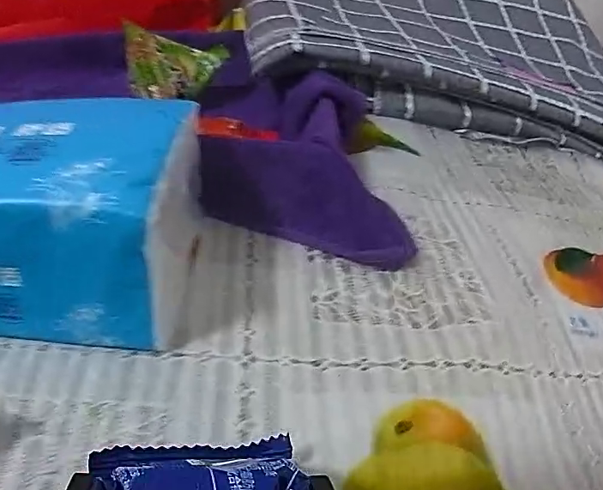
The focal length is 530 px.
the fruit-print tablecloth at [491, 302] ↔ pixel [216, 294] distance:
0.115 m
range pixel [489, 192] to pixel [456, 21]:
0.220 m
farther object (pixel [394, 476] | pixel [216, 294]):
Pixel [216, 294]
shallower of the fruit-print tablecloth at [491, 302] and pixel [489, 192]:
The fruit-print tablecloth at [491, 302]
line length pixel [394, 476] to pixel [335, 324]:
0.064 m
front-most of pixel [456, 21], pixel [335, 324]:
Pixel [335, 324]
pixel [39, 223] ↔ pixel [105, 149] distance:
0.033 m
